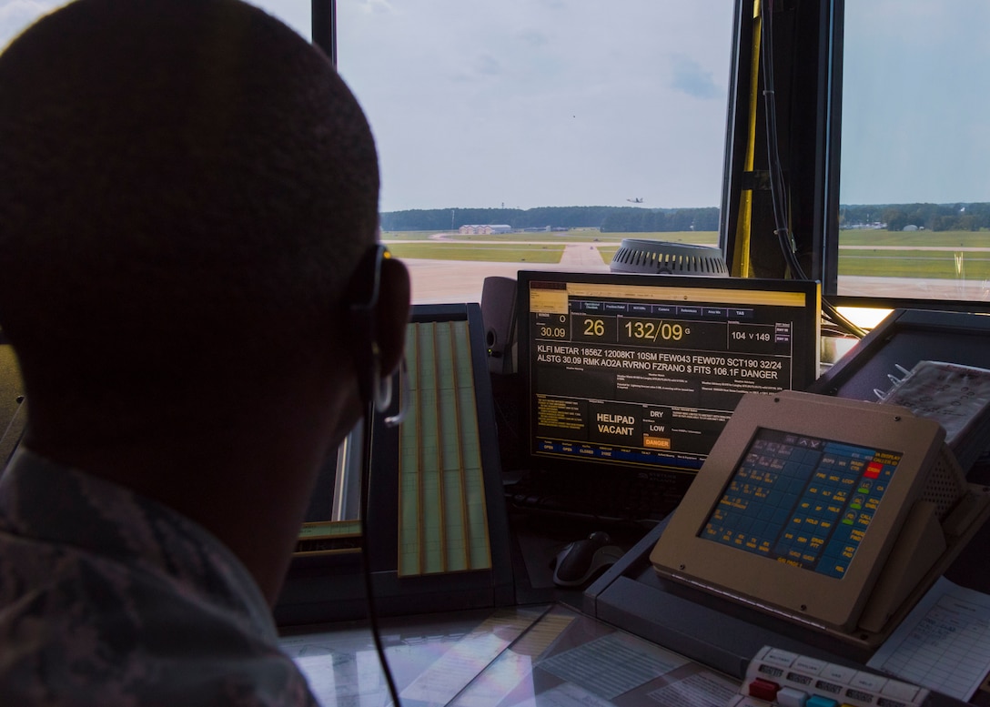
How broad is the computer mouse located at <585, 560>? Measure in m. about 0.062 metres
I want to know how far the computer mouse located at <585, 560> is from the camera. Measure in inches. about 79.8 inches
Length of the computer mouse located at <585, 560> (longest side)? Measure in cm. about 10.5 centimetres
